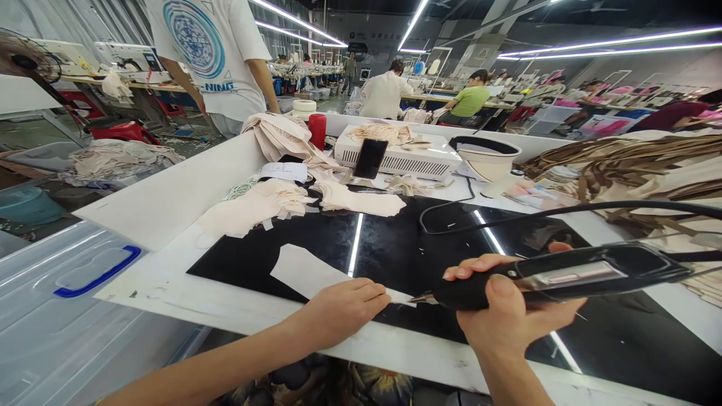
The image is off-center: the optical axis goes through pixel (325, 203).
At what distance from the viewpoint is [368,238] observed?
37.7 centimetres

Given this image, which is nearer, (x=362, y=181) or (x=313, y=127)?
(x=362, y=181)

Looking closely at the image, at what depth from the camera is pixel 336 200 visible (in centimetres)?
42.8

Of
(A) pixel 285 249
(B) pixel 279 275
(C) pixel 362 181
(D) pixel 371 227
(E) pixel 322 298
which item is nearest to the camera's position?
(E) pixel 322 298

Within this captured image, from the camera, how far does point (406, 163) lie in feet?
1.850

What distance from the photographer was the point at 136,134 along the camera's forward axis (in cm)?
150.5

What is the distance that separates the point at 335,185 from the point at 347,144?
0.209 m

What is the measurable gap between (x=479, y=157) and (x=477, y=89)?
2.388 meters

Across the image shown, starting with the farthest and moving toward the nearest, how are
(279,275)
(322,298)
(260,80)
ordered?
(260,80), (279,275), (322,298)

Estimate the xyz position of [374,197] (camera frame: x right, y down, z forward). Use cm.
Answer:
(13.2, -2.0, 47.2)

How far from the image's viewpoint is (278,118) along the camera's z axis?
1.726 ft

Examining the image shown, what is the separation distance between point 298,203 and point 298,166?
17.2 centimetres

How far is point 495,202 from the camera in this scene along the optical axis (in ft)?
1.809

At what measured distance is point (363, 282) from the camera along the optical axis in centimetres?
25.7

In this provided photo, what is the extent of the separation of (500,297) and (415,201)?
390mm

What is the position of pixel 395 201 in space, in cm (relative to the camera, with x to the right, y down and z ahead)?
(19.2, -0.5, 48.2)

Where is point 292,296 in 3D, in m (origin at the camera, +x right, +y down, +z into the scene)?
(-0.052, 0.194, 0.273)

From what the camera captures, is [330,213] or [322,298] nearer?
[322,298]

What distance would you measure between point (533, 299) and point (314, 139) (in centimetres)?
69.9

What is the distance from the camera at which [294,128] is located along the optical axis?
545 millimetres

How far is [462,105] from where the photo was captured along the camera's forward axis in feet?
6.907

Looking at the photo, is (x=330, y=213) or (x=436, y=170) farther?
(x=436, y=170)

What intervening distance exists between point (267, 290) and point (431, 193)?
54.9 centimetres
